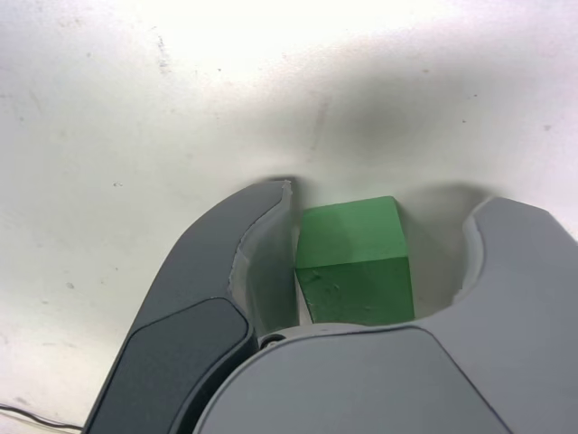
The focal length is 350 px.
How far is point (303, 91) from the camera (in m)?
0.13
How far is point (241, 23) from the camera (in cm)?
11.6
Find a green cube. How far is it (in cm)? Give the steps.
Pixel: (352, 267)
Opposite edges: (296, 272), (407, 257)
Apparent size = √((407 − 296)² + (272 − 257)²) = 112 px
Physical size ≈ 3.6 cm
Depth = focal length × physical size / apparent size = 350 × 3.6 / 112 = 11.2 cm
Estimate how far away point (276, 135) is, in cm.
13.6
